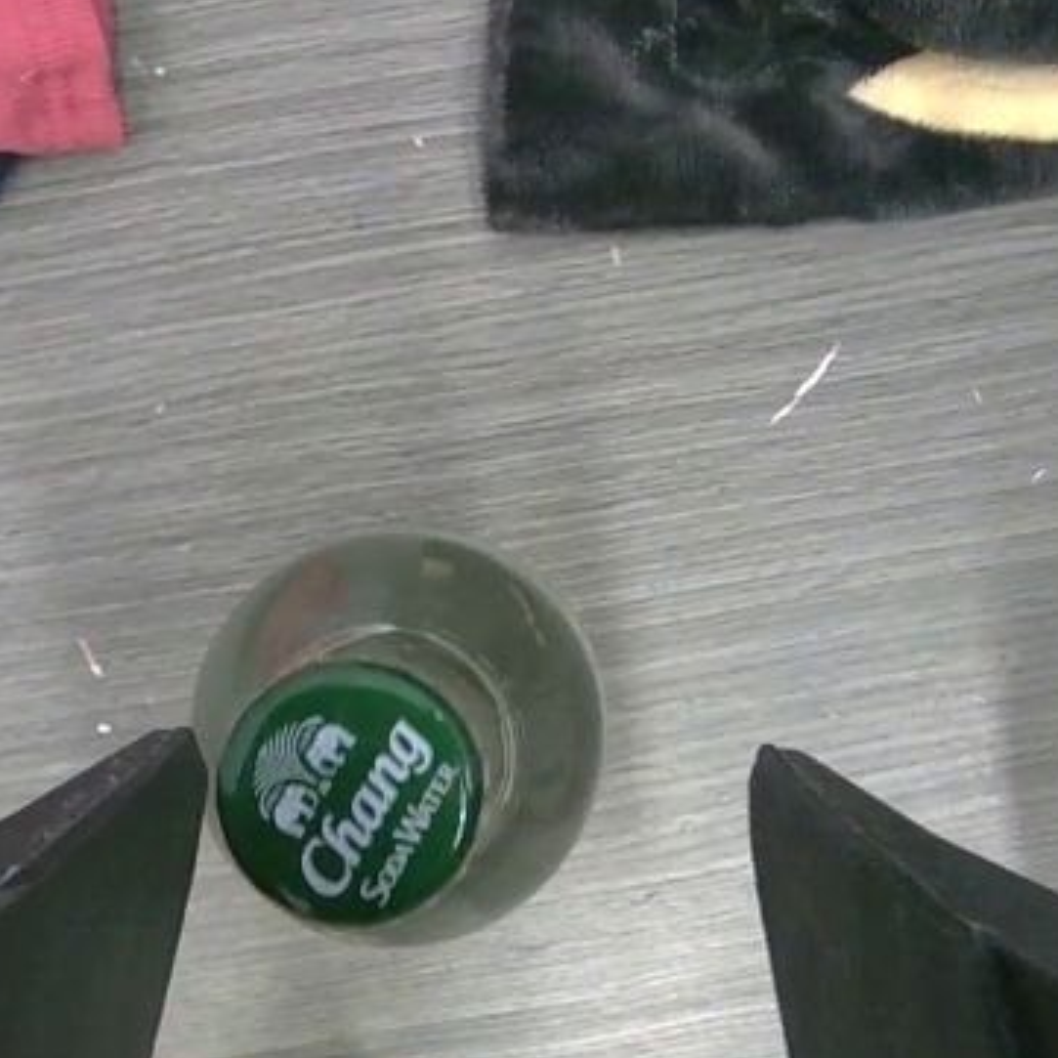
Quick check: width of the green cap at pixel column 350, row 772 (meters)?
Close to 0.026 m.

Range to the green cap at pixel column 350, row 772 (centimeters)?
Maybe 11.2 cm.

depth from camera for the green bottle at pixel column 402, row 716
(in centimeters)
Roughly 11.2 cm from the viewpoint.

